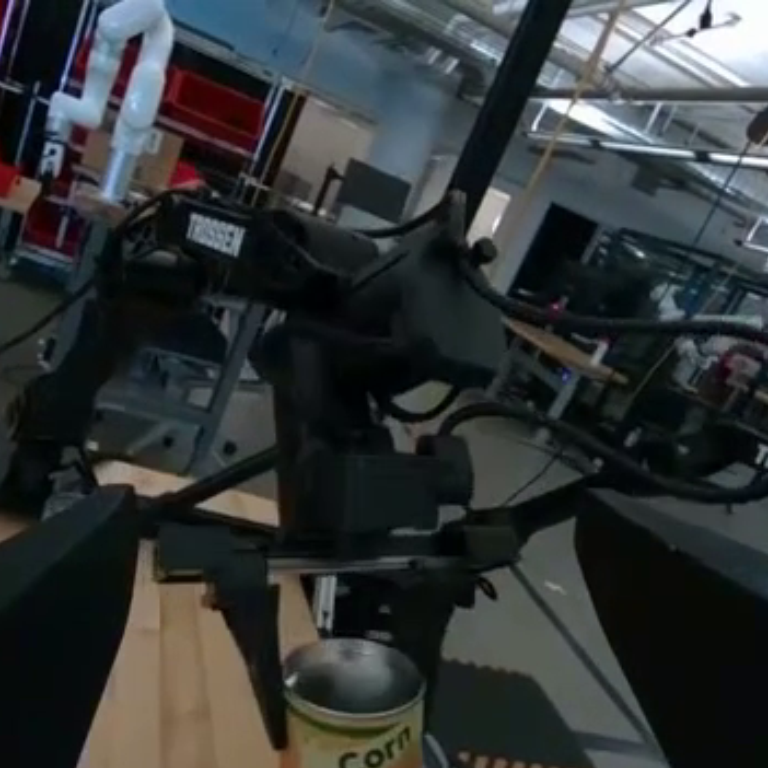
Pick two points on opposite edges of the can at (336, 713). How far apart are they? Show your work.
Actual span ≈ 6.2 cm
Endpoints: (287, 713), (421, 713)
Apparent span = 421 - 287 = 134 px
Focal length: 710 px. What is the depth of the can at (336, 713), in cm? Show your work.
Depth = focal length * actual span / apparent span = 710 * 6.2 / 134 = 32.9 cm
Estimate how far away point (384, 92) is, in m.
5.20
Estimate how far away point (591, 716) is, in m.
2.48
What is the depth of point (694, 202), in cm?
536.7
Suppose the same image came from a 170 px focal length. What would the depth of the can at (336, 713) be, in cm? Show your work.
Depth = focal length * actual span / apparent span = 170 * 6.2 / 134 = 7.9 cm
